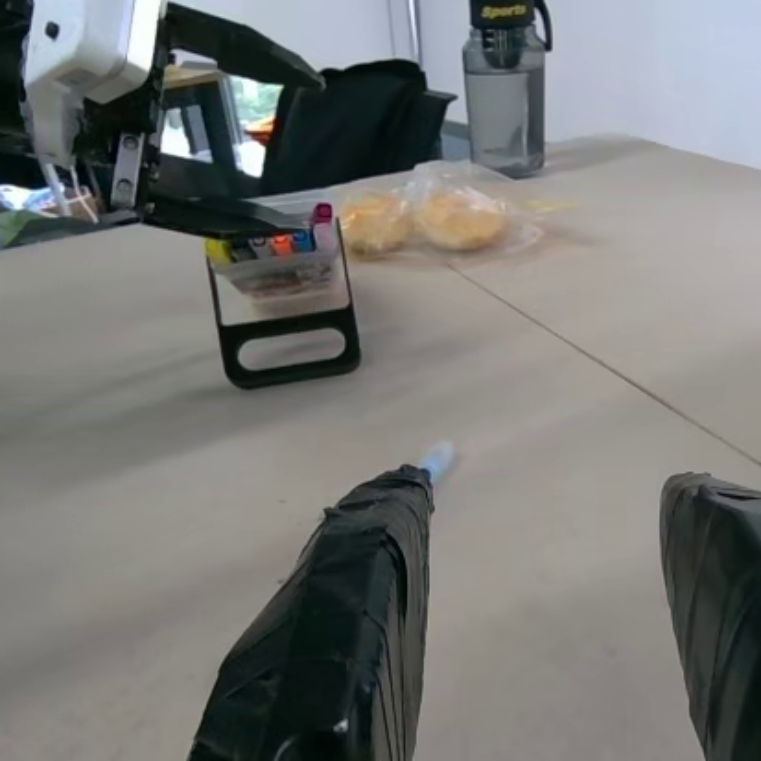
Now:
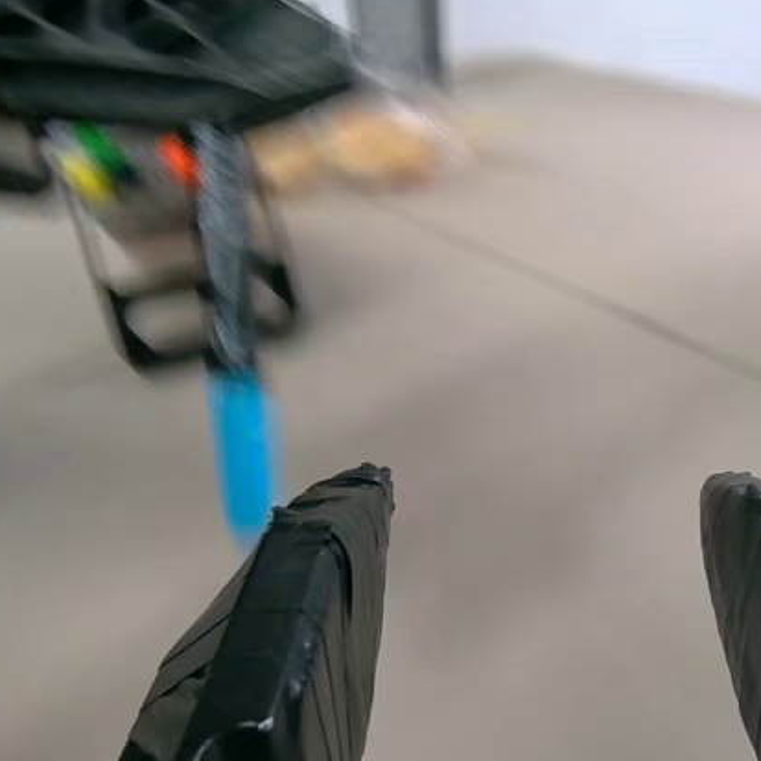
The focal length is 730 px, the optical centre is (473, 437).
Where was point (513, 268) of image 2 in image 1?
[541, 332]
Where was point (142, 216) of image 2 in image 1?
[257, 273]
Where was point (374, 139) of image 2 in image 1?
[457, 216]
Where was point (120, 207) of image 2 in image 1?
[238, 273]
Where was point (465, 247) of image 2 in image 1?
[509, 312]
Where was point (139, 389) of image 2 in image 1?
[239, 409]
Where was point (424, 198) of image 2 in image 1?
[492, 267]
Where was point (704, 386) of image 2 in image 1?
[657, 439]
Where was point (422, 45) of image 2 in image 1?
[524, 130]
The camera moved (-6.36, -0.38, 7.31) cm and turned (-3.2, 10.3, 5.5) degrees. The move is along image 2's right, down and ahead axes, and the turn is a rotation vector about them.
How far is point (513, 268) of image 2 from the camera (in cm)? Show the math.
Match in image 1: (541, 332)
Lens distortion: small
Without the rotation = (541, 332) rotated by (3.2, -10.3, -5.5) degrees = (397, 290)
Shift in x = 397 − 513 = -116 px
Pixels from centre = 397 − 473 = -76 px
Depth = (focal length × move right − pixels from centre × move ahead) ÷ shift = (730 × (-6.36) − (-76) × 7.31) ÷ (-116) = (-4642.8 − (-555.56)) ÷ (-116) = -4087.24 ÷ (-116) = 35.2 cm
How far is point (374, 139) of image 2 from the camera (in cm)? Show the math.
Match in image 1: (457, 216)
Lens distortion: small
Without the rotation = (457, 216) rotated by (3.2, -10.3, -5.5) degrees = (298, 174)
Shift in x = 298 − 374 = -76 px
Pixels from centre = 298 − 473 = -175 px
Depth = (focal length × move right − pixels from centre × move ahead) ÷ shift = (730 × (-6.36) − (-175) × 7.31) ÷ (-76) = (-4642.8 − (-1279.25)) ÷ (-76) = -3363.55 ÷ (-76) = 44.3 cm
